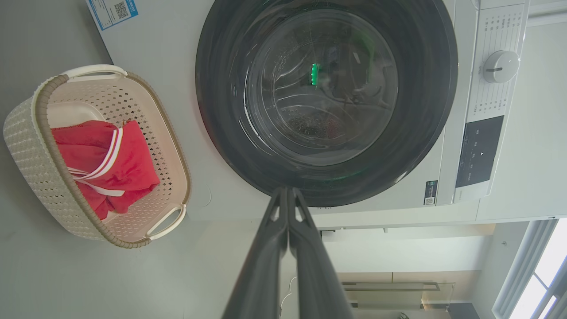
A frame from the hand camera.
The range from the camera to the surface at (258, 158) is 47.8 cm.
